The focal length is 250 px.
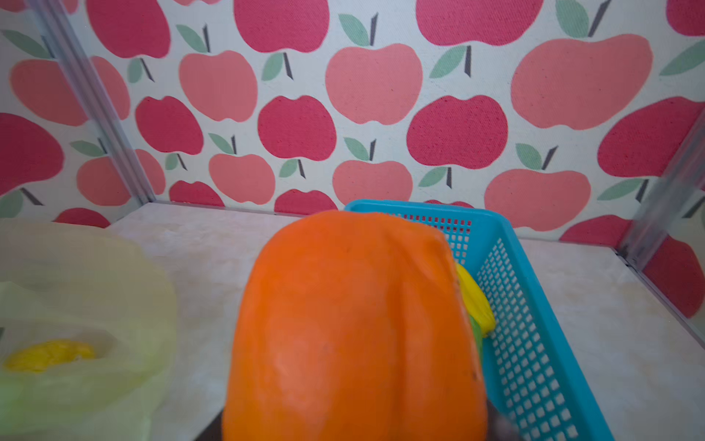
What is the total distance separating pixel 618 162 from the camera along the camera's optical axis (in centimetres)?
43.3

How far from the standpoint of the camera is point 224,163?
0.637 m

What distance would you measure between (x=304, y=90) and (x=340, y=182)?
202mm

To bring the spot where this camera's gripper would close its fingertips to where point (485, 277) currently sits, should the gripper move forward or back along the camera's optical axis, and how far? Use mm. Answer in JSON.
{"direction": "forward", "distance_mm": 296}

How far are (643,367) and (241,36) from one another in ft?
2.616

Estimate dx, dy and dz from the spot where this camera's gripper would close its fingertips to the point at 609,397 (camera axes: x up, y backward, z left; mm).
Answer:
(-151, -194, -299)

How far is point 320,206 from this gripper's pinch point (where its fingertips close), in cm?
56.0

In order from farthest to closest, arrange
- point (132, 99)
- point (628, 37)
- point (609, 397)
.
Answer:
point (132, 99) → point (628, 37) → point (609, 397)

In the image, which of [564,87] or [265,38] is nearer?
[564,87]

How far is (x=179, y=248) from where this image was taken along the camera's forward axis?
1.762 ft

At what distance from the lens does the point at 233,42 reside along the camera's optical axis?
0.495 metres

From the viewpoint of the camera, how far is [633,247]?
0.488m

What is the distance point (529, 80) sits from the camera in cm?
41.5

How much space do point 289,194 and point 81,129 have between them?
0.507 m

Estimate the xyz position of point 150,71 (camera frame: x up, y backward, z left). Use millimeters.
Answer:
(299, -556, 459)

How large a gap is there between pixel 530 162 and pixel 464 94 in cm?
17.6

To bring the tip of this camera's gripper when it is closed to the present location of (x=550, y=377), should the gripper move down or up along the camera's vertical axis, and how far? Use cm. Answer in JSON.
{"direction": "down", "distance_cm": 8.7}

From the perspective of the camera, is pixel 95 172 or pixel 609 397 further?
pixel 95 172

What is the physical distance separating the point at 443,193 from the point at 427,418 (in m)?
0.530

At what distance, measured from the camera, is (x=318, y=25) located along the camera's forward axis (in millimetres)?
453

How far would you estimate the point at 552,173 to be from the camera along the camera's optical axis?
46.6 cm

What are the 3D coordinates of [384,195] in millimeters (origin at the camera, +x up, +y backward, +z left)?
(41, -588, -74)

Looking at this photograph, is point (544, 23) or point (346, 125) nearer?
point (544, 23)

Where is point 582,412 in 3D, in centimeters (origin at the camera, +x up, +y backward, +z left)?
(-14.0, -18.5, -17.2)

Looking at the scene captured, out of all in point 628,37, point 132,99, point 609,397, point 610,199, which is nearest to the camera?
point 609,397

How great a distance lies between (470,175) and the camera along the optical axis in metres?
0.512

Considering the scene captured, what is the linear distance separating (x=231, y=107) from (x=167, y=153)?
0.819 ft
